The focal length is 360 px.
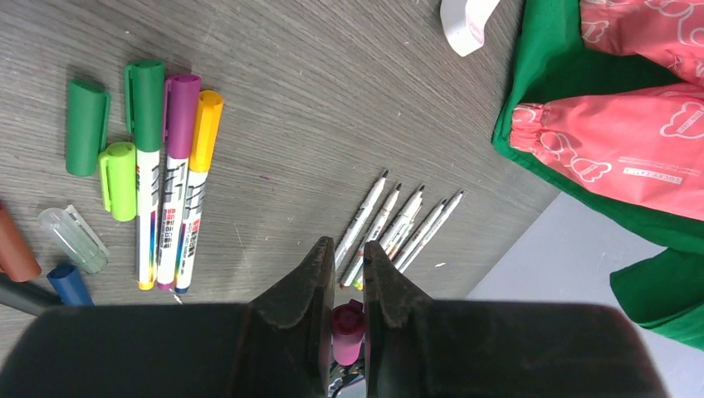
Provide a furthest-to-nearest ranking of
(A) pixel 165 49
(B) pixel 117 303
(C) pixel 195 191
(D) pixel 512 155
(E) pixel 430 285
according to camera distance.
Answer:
(E) pixel 430 285, (D) pixel 512 155, (B) pixel 117 303, (C) pixel 195 191, (A) pixel 165 49

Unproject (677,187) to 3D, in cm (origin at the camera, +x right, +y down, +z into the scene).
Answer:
(27.5, -1.2, 29.9)

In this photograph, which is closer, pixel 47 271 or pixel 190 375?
pixel 190 375

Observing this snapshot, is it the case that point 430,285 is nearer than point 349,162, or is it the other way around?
point 349,162

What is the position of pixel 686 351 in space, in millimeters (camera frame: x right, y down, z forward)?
(540, 242, 575)

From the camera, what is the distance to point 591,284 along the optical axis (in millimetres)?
667

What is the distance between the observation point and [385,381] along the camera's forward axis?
0.202ft

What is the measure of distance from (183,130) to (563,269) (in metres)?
0.75

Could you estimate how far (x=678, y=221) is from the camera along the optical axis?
1.150 feet

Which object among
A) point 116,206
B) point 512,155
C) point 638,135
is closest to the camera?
point 116,206

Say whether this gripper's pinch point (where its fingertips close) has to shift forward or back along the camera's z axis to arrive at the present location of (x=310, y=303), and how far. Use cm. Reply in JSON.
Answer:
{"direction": "back", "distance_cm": 7.0}

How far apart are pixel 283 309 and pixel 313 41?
0.524 ft

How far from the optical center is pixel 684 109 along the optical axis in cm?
28.3

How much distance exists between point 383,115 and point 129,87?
163 millimetres

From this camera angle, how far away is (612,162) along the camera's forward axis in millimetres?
314

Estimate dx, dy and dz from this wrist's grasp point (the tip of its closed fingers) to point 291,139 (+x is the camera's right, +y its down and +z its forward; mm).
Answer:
(-35, -57, 75)

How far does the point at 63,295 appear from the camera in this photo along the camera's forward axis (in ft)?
0.61

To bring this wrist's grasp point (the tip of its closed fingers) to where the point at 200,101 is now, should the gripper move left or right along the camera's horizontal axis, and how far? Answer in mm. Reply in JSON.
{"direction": "left", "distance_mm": 69}

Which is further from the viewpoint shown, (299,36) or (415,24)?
(415,24)

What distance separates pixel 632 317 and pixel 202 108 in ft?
1.47

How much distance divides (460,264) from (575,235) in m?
0.27

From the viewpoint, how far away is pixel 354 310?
12.9 centimetres

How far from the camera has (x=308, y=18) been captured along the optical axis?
7.16 inches

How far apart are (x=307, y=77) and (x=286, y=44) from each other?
0.02 metres

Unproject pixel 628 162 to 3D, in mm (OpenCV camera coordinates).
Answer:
(242, -35, 310)

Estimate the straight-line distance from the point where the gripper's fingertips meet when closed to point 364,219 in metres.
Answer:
0.17

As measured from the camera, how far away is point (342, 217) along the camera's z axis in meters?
0.31
